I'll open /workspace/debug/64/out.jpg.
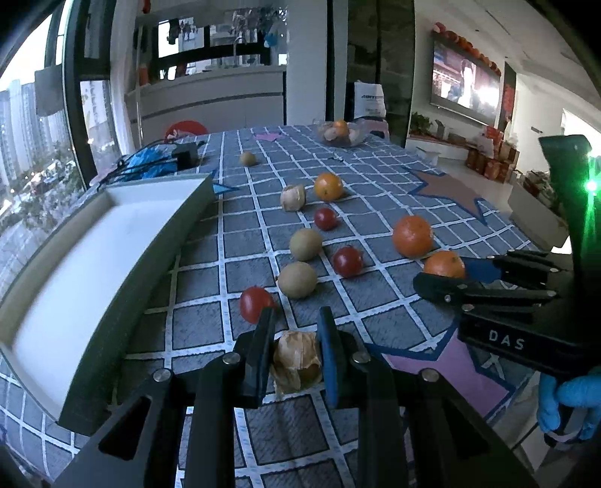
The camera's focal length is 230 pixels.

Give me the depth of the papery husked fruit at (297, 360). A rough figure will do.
9 centimetres
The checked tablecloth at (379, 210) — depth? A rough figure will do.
25 centimetres
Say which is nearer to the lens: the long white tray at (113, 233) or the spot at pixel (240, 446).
the spot at pixel (240, 446)
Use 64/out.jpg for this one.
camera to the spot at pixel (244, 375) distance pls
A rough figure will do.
7 centimetres
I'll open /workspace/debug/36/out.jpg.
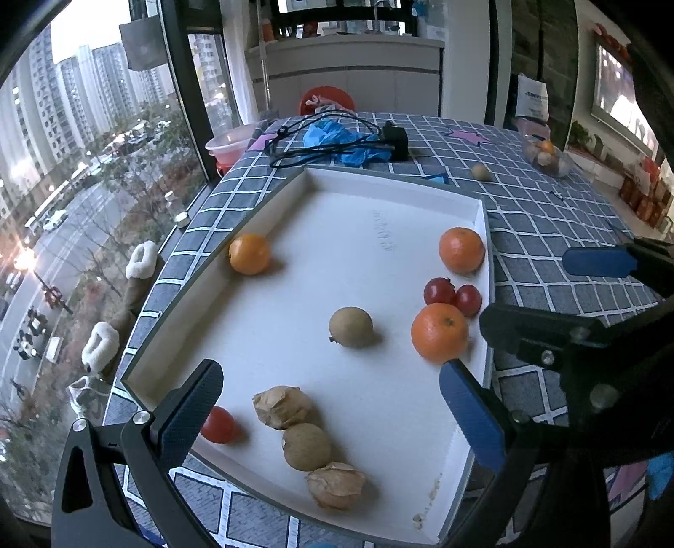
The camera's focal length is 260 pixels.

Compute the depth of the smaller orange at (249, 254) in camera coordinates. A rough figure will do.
20 centimetres
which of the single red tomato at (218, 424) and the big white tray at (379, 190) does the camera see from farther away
the big white tray
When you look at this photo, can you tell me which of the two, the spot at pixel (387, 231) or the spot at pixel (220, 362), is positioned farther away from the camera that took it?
the spot at pixel (387, 231)
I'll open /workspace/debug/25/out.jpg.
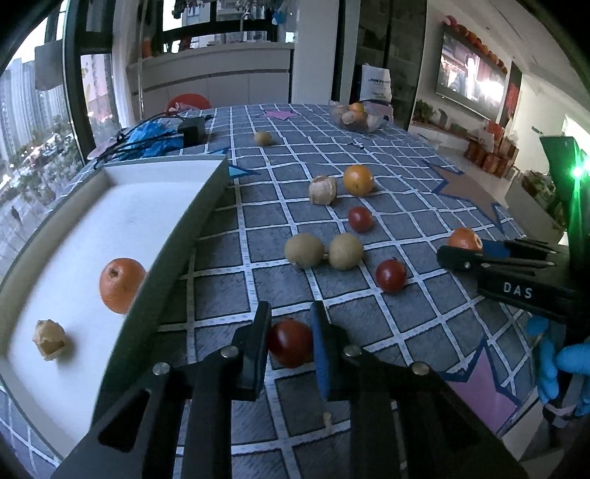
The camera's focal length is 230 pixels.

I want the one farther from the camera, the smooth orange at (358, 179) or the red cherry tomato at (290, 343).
the smooth orange
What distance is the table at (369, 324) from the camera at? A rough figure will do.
13 centimetres
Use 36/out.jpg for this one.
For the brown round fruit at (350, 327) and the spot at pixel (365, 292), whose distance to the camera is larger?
the spot at pixel (365, 292)
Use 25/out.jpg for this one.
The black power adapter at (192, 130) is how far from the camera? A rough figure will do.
31 centimetres
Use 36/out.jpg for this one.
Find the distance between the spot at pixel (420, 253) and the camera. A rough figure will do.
22 centimetres
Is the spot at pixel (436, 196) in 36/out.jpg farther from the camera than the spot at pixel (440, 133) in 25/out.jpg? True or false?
false
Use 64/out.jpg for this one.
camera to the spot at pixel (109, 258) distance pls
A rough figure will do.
19 centimetres
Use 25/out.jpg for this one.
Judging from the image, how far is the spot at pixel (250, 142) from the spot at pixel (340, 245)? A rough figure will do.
27 centimetres
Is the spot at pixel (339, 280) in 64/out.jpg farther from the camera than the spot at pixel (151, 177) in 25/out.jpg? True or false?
false
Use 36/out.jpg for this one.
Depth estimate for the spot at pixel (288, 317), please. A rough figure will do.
19 centimetres
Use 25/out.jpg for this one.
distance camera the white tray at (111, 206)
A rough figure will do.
21 centimetres
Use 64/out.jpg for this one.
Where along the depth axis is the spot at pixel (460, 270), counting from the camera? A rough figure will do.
14 centimetres
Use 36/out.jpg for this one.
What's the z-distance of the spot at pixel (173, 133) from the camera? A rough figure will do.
94 centimetres
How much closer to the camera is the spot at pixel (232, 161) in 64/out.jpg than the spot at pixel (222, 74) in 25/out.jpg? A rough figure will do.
73 centimetres
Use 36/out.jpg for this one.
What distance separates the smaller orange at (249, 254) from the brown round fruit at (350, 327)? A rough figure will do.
10 centimetres
